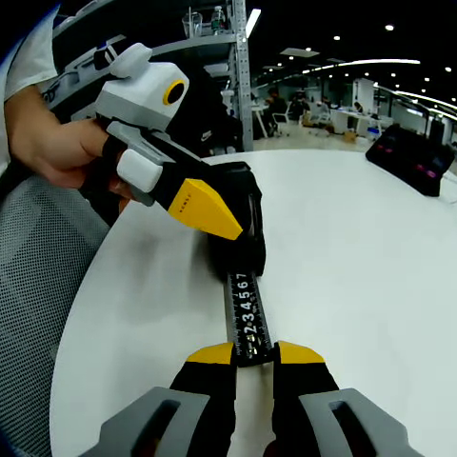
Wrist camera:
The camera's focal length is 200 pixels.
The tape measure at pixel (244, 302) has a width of 2 cm.
